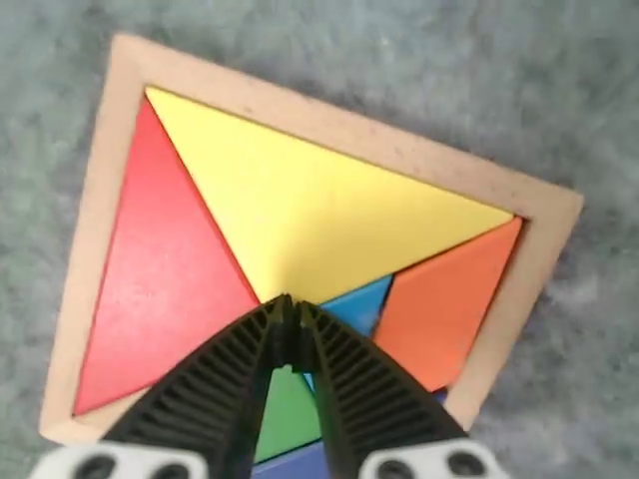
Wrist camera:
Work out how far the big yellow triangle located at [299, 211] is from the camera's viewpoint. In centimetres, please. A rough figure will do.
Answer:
12 cm
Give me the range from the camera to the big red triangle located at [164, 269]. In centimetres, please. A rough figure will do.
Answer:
12 cm
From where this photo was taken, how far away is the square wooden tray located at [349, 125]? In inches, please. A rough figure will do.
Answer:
4 in
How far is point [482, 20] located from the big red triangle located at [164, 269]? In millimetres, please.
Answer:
103 mm
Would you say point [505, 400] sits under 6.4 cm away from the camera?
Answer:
No
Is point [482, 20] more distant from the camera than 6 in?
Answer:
No
